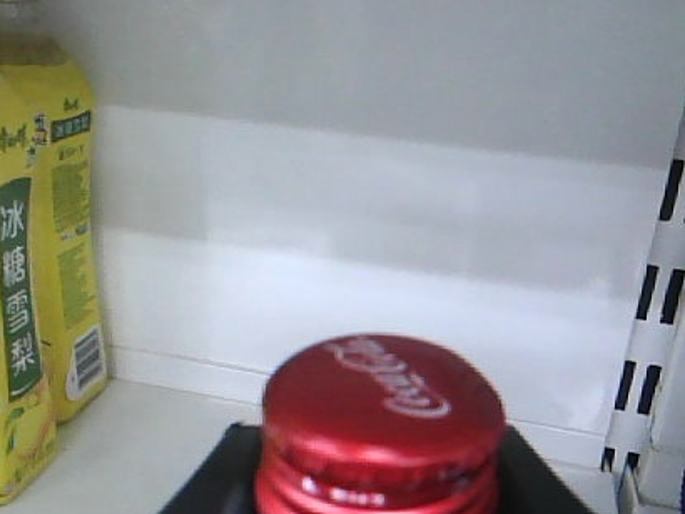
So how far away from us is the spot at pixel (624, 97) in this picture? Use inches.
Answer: roughly 13.7 in
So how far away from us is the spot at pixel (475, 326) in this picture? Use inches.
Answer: roughly 15.8 in
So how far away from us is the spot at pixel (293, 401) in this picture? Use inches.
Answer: roughly 3.8 in
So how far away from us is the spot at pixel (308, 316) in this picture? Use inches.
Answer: roughly 16.6 in
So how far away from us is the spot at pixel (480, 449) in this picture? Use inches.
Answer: roughly 3.5 in
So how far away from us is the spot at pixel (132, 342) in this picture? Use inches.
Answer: roughly 17.7 in
